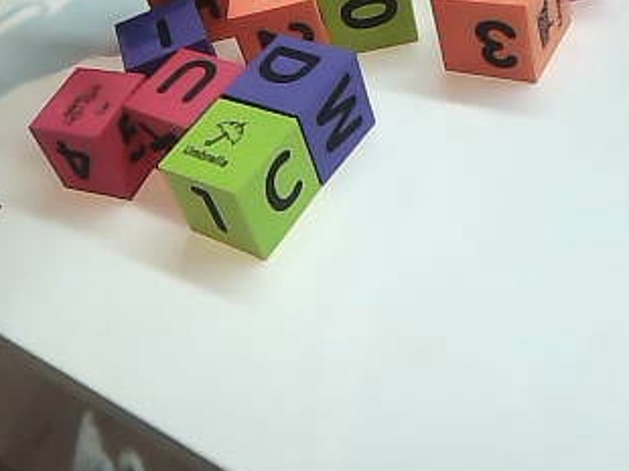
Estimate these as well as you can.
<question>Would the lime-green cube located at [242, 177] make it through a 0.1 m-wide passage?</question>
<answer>Yes</answer>
